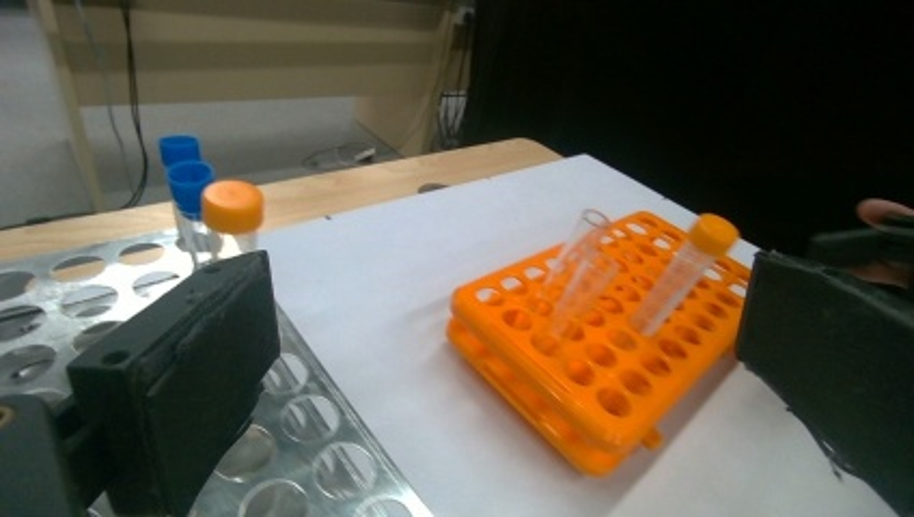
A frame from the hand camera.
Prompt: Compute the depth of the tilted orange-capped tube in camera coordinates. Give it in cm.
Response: 24.3 centimetres.

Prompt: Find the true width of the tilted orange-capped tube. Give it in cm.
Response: 1.7 centimetres.

